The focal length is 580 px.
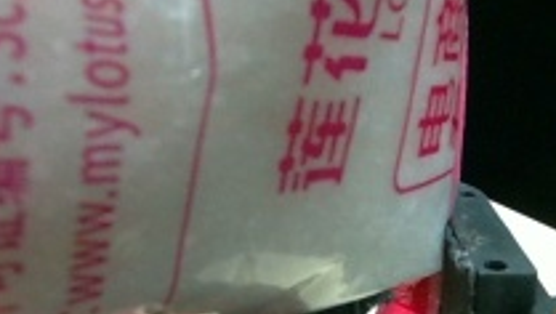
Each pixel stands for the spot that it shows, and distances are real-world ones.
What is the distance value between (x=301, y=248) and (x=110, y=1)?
34 mm

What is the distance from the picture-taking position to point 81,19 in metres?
0.05

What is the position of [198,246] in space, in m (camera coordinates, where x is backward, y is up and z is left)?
(-0.060, -0.009, 0.008)

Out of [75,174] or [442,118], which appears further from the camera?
[442,118]

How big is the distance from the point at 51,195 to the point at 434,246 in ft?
0.17

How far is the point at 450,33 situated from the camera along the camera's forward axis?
68mm

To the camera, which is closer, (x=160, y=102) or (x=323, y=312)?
(x=160, y=102)

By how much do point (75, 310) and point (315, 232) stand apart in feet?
0.09

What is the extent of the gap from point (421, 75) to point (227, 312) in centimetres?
3.5

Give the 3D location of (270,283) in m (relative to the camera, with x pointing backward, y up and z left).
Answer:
(-0.066, -0.015, 0.001)

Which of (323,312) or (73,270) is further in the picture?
(323,312)

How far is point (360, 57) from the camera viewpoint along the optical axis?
6.0cm

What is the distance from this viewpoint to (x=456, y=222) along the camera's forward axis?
0.281 ft

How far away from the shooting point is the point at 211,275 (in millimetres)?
62

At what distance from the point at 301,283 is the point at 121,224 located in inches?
0.95

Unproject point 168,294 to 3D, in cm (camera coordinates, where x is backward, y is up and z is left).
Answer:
(-6.1, -1.4, 1.1)

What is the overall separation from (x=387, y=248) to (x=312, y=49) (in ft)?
0.10

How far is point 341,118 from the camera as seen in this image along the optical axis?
0.06m

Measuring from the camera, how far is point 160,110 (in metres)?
0.05

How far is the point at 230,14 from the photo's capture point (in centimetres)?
5.2

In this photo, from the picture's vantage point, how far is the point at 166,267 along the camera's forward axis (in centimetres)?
5.9
